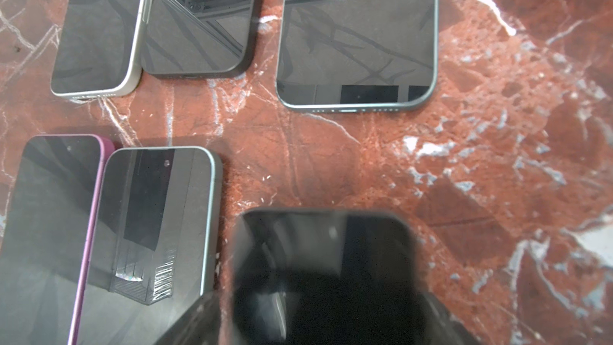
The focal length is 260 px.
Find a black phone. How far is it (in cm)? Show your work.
Pixel: (323, 318)
Endpoints: (233, 295), (416, 295)
Size in the image = 416 - 233 = 183 px
Real size ≈ 7.5 cm
Depth = focal length × real size / size in the image = 260 × 7.5 / 183 = 10.7 cm
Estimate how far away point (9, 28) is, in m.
0.212
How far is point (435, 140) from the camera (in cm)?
10.7
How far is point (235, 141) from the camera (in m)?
0.133
